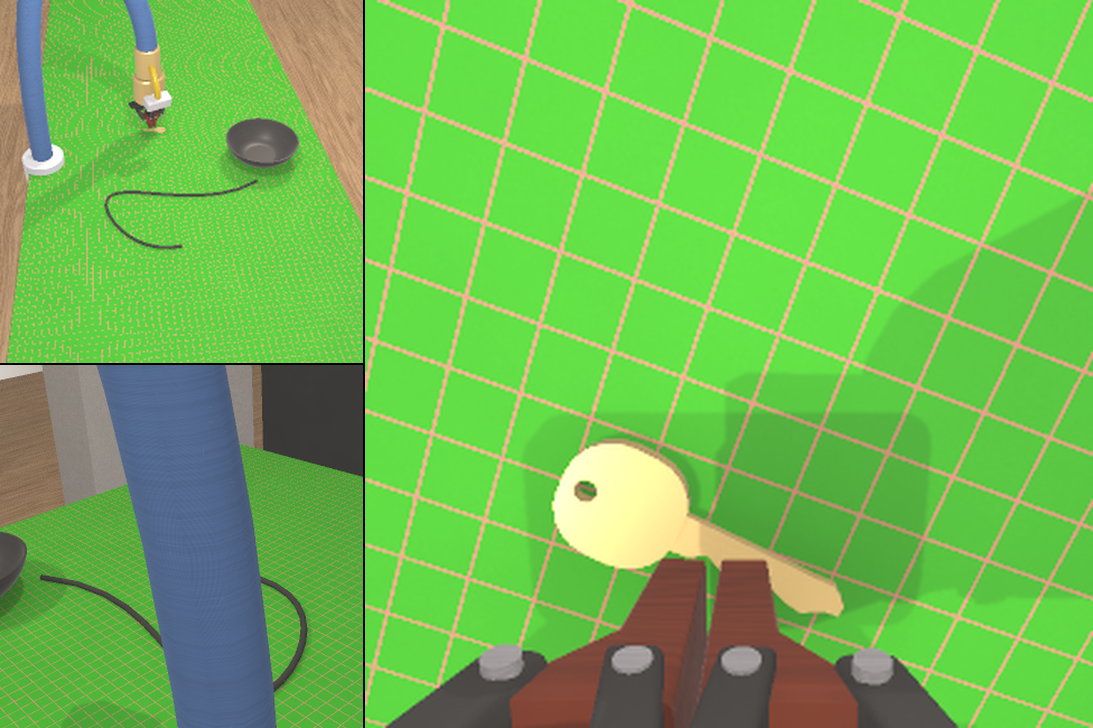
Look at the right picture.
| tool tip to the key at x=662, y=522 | 2 centimetres |
